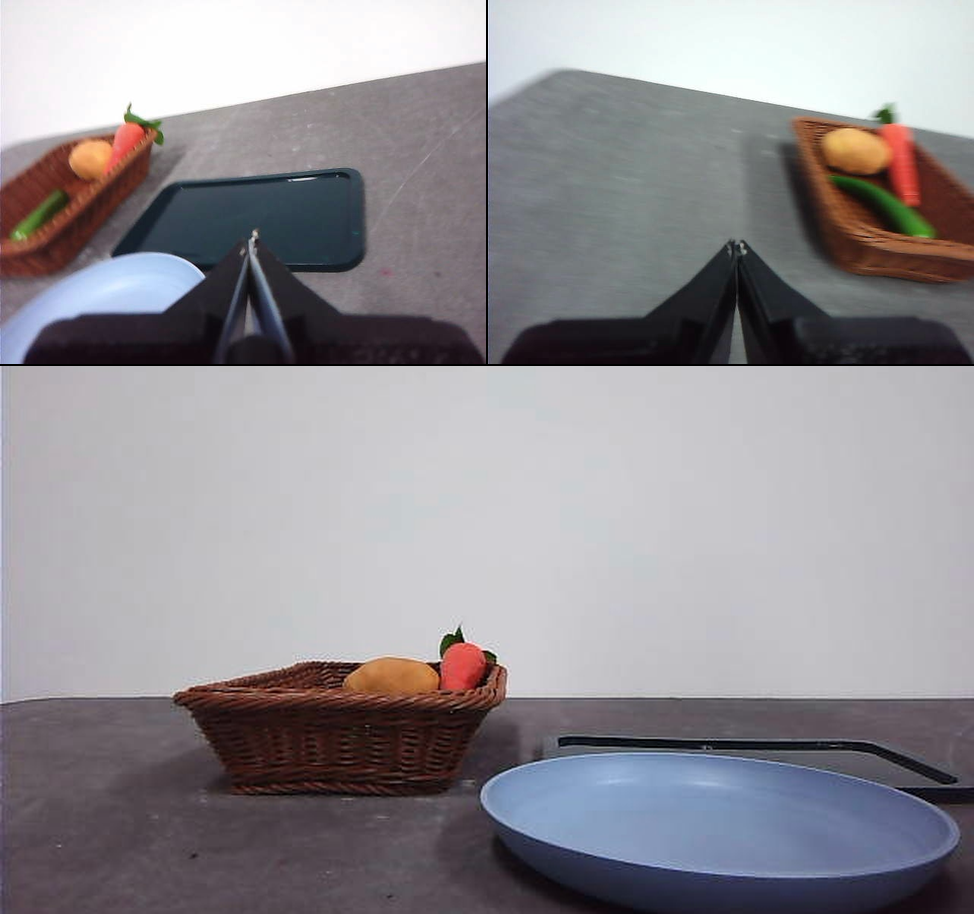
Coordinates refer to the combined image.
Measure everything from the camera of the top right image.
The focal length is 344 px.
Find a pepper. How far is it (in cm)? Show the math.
Pixel: (883, 206)
Opposite edges: (877, 212), (891, 193)
Apparent size = √((891 - 877)² + (212 - 193)²) = 24 px
True size ≈ 2.8 cm
Distance from the camera = focal length × true size / apparent size = 344 × 2.8 / 24 = 40.1 cm
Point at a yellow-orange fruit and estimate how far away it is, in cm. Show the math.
Pixel: (856, 150)
Opposite edges: (820, 147), (891, 155)
Apparent size = √((891 - 820)² + (155 - 147)²) = 71 px
True size ≈ 9.7 cm
Distance from the camera = focal length × true size / apparent size = 344 × 9.7 / 71 = 47.0 cm
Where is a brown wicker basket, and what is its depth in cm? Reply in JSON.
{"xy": [845, 220], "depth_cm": 28.9}
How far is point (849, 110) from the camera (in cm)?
78.0
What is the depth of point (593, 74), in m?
0.690
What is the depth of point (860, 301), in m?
0.299
